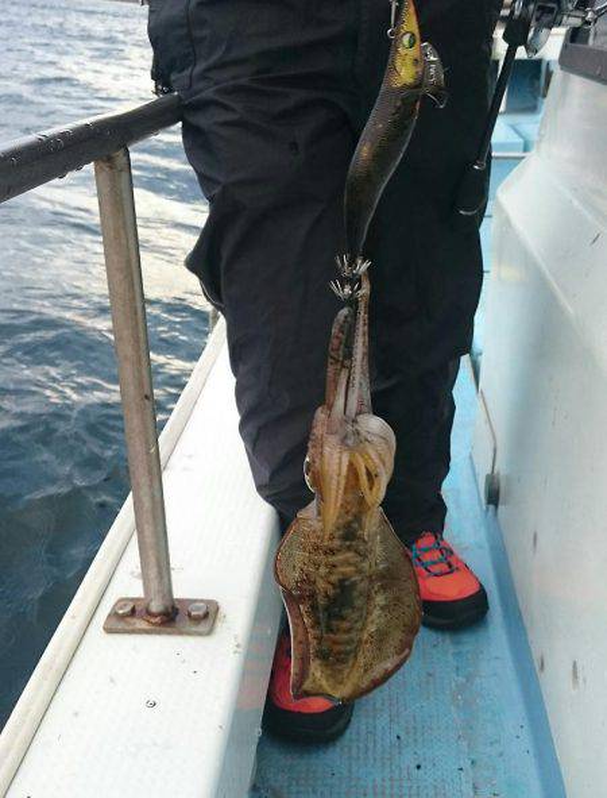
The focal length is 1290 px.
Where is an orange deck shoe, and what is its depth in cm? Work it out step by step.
Position in the image: (301, 709)
Opposite edges: (273, 663), (328, 741)
Span in the image = sqrt((328 - 273)^2 + (741 - 663)^2) = 95 px
True span: about 11.7 cm
Depth = focal length * true span / span in the image = 1290 * 11.7 / 95 = 158.9 cm
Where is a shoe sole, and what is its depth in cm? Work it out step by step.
Position in the image: (304, 732)
Opposite edges: (263, 724), (347, 727)
Span in the image = sqrt((347 - 263)^2 + (727 - 724)^2) = 84 px
True span: about 10.2 cm
Depth = focal length * true span / span in the image = 1290 * 10.2 / 84 = 156.6 cm
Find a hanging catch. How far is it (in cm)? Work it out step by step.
Position in the image: (348, 539)
Opposite edges: (344, 697), (364, 276)
Span in the image = sqrt((364 - 344)^2 + (697 - 276)^2) = 421 px
True span: about 41.7 cm
Depth = focal length * true span / span in the image = 1290 * 41.7 / 421 = 127.8 cm
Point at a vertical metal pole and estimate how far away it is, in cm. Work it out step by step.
Position in the image: (135, 380)
Opposite edges: (115, 153), (159, 619)
Span in the image = sqrt((159 - 115)^2 + (619 - 153)^2) = 468 px
True span: about 48.0 cm
Depth = focal length * true span / span in the image = 1290 * 48.0 / 468 = 132.3 cm
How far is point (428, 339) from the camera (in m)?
1.467
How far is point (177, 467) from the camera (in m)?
1.750
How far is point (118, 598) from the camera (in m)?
1.483
